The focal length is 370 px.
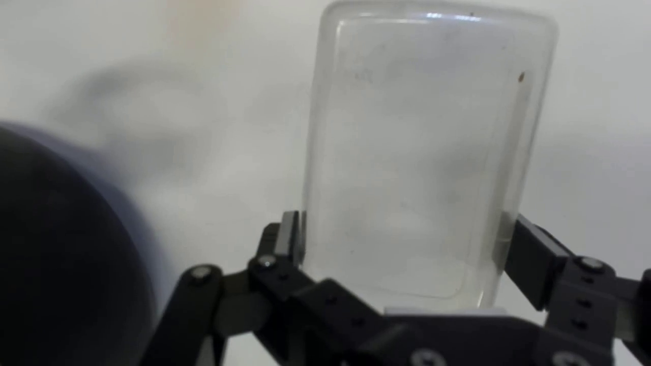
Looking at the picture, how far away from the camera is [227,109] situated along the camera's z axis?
20.9cm

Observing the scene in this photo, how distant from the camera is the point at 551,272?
12.6 centimetres

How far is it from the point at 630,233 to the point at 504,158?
73 mm

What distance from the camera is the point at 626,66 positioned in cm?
17.1

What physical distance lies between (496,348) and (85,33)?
0.816ft

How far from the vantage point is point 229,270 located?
0.23 m

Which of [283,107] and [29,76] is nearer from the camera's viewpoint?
[283,107]

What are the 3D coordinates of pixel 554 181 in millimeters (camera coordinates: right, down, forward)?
(115, -1, 189)

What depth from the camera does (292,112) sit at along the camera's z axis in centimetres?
20.3

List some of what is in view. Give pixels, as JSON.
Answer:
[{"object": "clear bowl", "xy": [414, 162]}]

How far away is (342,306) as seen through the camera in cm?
9.1

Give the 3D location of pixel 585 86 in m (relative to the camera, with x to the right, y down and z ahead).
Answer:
(0.122, -0.046, 0.176)

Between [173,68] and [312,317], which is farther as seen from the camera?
[173,68]

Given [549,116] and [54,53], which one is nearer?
[549,116]

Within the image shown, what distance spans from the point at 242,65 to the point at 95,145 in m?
0.11

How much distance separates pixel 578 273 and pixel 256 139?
0.16m

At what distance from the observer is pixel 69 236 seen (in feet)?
0.63

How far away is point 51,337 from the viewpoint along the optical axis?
0.552ft
